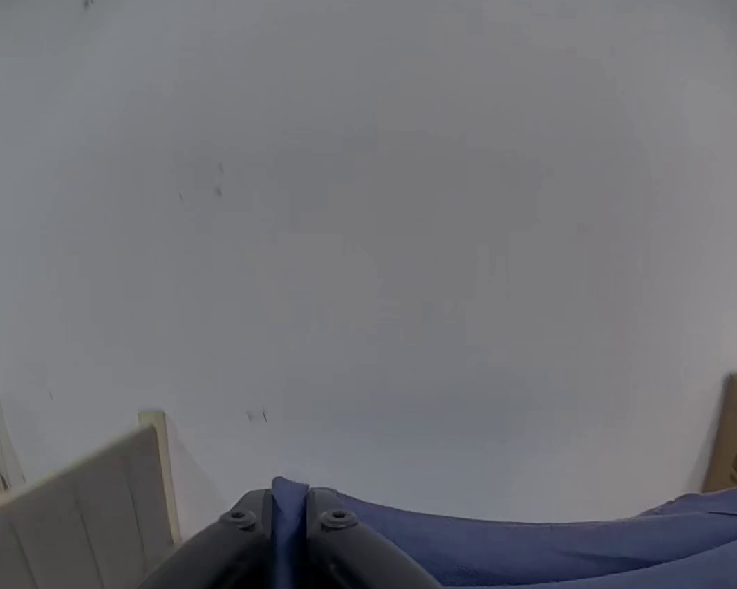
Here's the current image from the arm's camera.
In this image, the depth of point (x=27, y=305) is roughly 92.8cm.
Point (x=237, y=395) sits 88.5cm from the camera.
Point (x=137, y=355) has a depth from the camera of 90.5cm.
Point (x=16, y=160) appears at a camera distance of 92.0cm.
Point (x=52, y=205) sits 91.8cm from the camera.
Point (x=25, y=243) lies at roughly 92.3cm from the camera.
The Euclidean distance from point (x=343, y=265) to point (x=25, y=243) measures 103.9cm.
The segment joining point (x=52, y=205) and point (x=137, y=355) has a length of 57.2cm.
